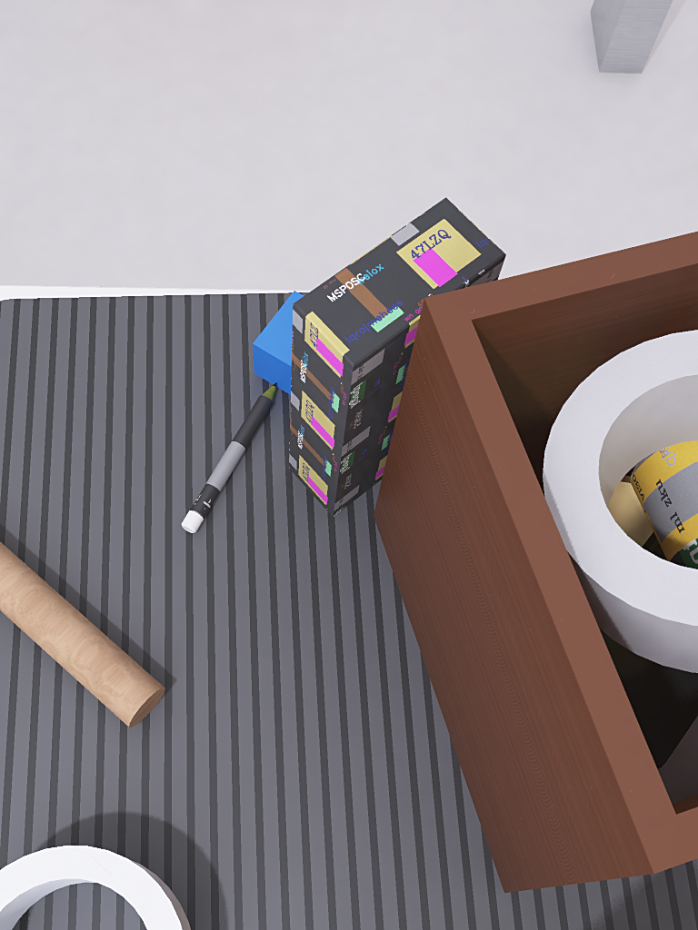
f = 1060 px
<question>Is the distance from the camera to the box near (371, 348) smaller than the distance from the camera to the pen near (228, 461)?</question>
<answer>yes</answer>
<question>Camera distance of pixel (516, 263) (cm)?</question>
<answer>approximately 161.1cm</answer>
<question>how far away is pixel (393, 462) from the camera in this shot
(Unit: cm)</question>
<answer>approximately 49.4cm</answer>
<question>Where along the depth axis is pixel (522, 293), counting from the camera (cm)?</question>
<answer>approximately 38.0cm</answer>
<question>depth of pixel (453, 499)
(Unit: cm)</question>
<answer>approximately 41.0cm</answer>
